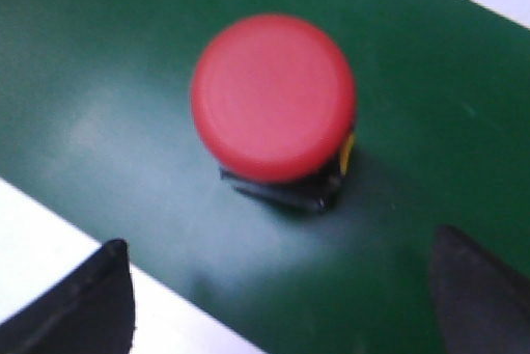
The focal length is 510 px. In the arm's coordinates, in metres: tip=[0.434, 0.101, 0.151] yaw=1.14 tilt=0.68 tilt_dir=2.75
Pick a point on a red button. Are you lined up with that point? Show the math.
Red button: pixel (273, 85)
Where the gripper would land if it went straight down: (295, 283)
Error right in the picture ≈ -0.002 m
Error up in the picture ≈ 0.035 m
Picture right, in the arm's axes = (cos(yaw), sin(yaw)) = (cos(1.14), sin(1.14)) = (0.418, 0.909)
Picture up, in the arm's axes = (-sin(yaw), cos(yaw)) = (-0.909, 0.418)
Move = error right · picture right + error up · picture up = -0.002 · (0.418, 0.909) + 0.035 · (-0.909, 0.418) = (-0.033, 0.013) m
Goal = tip + move = (0.434, 0.101) + (-0.033, 0.013) = (0.401, 0.114) m
Length of the move = √((-0.033)² + 0.013²) = 0.035 m
Lined up (within 0.02 m)? 0.035 ≥ 0.02, so no
